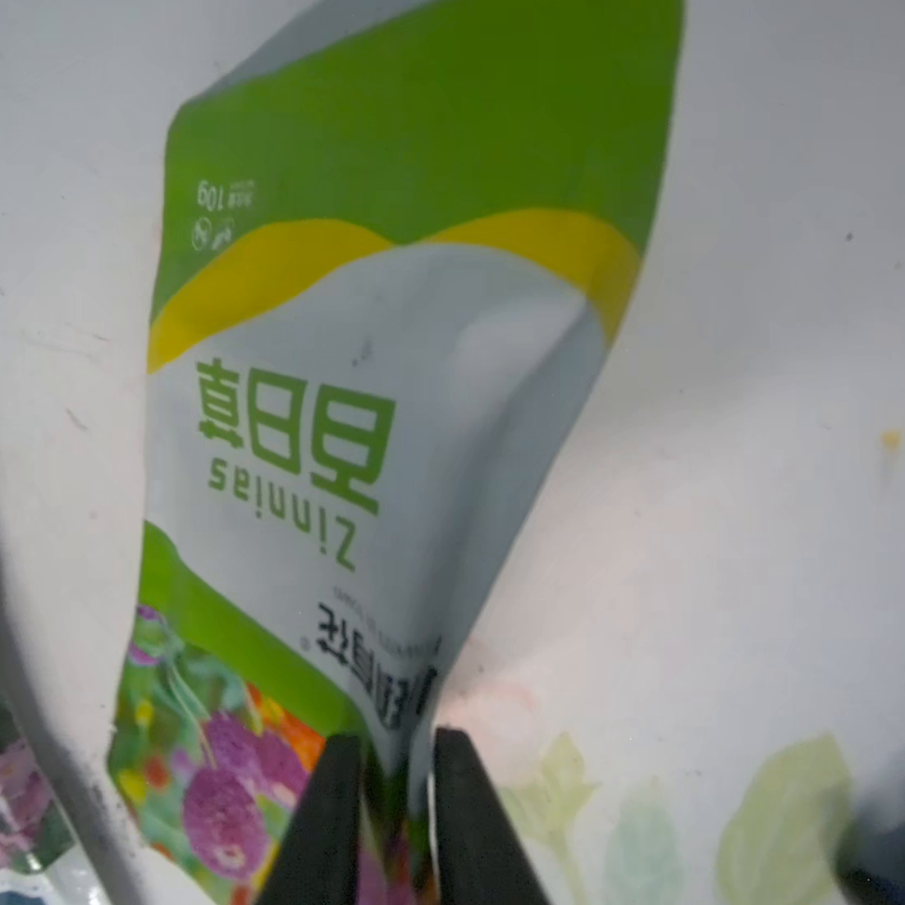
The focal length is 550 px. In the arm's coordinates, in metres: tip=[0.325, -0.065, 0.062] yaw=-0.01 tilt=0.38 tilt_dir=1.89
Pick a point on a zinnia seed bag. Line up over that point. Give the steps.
Zinnia seed bag: pixel (296, 467)
Going straight down, the gripper lands at: (386, 754)
Gap right in the picture ≈ -0.020 m
Gap up in the picture ≈ 0.044 m
Picture right, in the arm's axes = (cos(yaw), sin(yaw)) = (cos(-0.01), sin(-0.01)) = (1.000, -0.010)
Picture up, in the arm's axes = (-sin(yaw), cos(yaw)) = (0.010, 1.000)
Move = gap right × picture right + gap up × picture up = -0.020 × (1.000, -0.010) + 0.044 × (0.010, 1.000) = (-0.020, 0.044) m
Target = tip + move = (0.325, -0.065) + (-0.020, 0.044) = (0.305, -0.021) m
Length of the move = √((-0.020)² + 0.044²) = 0.048 m
Already lined up (within 0.02 m)? 0.048 ≥ 0.02, so no
